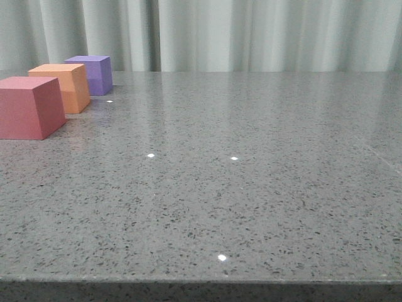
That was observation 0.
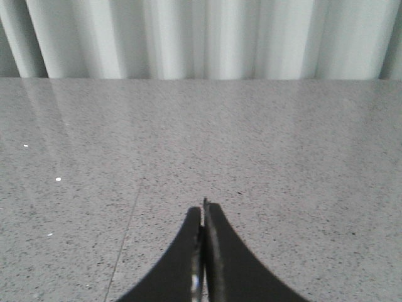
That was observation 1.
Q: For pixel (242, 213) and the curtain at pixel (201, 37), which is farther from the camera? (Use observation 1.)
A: Farther: the curtain at pixel (201, 37)
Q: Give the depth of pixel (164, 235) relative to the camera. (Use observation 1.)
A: Maybe 324 millimeters.
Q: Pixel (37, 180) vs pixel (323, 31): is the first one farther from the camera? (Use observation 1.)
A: No
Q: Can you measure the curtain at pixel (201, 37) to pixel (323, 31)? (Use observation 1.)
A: Approximately 251 millimeters.
